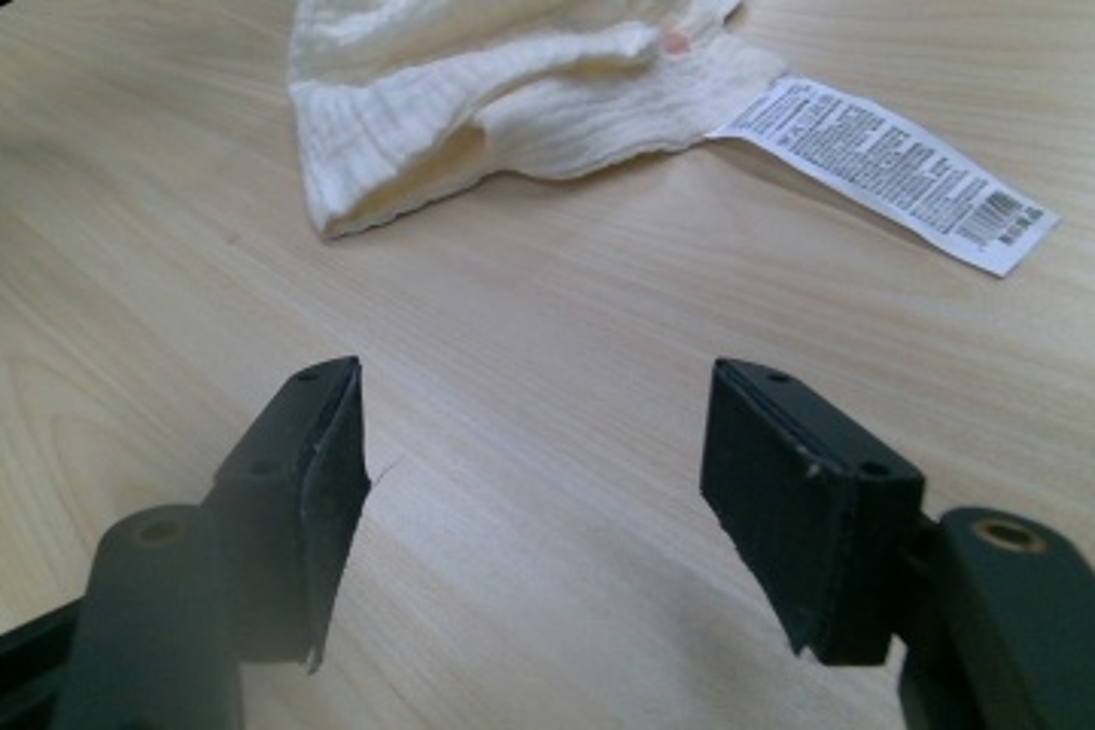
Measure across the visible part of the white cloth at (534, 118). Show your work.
Actual size: about 15.1 cm
Edges: (296, 118), (731, 118)
Size in pixels = 731 - 296 = 435 px
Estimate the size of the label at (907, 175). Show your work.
Actual size: about 8.6 cm
Edges: (756, 102), (1038, 240)
Size in pixels = sqrt((1038 - 756)^2 + (240 - 102)^2) = 314 px
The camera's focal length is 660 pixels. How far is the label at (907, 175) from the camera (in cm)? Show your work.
Depth = focal length * actual size / size in pixels = 660 * 8.6 / 314 = 18.1 cm
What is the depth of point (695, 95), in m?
0.228
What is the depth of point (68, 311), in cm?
23.0
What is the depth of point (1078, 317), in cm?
14.9
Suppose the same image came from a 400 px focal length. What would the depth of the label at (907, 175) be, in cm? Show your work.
Depth = focal length * actual size / size in pixels = 400 * 8.6 / 314 = 11.0 cm
